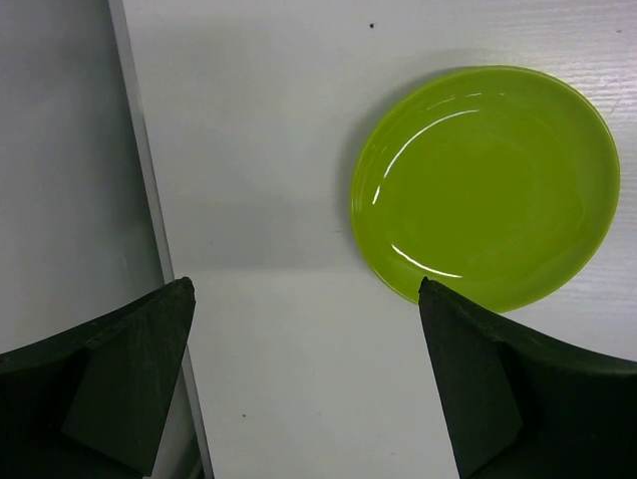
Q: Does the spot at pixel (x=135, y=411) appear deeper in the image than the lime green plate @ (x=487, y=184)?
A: no
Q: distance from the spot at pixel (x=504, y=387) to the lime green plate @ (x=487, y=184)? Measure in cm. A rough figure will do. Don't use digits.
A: eighteen centimetres
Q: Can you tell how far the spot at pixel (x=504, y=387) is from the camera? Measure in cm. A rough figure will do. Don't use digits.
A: eight centimetres
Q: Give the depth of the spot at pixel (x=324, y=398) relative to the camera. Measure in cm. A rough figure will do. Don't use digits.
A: thirty-two centimetres
